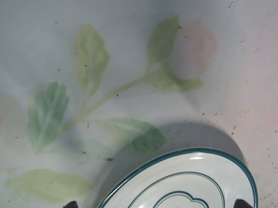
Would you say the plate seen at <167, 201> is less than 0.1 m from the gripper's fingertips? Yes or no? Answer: yes
